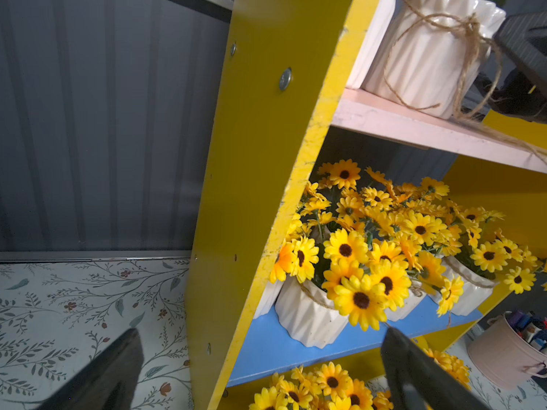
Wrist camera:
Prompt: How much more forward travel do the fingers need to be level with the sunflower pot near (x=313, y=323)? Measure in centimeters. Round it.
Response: The fingertips would come level with the sunflower pot near (x=313, y=323) after a forward move of 13 cm.

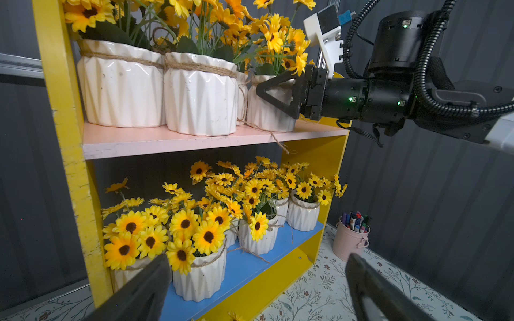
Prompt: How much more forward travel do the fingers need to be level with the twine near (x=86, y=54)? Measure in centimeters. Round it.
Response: The fingertips would come level with the twine near (x=86, y=54) after a forward move of 14 cm.

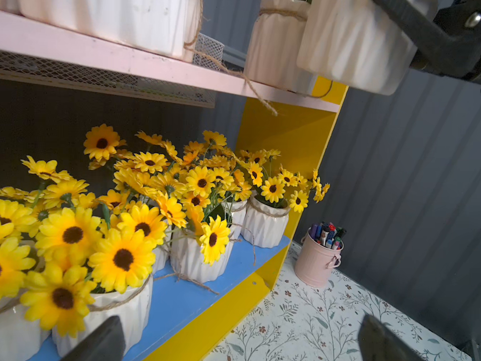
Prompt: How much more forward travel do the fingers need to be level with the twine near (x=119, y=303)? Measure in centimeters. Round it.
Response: The fingertips would come level with the twine near (x=119, y=303) after a forward move of 9 cm.

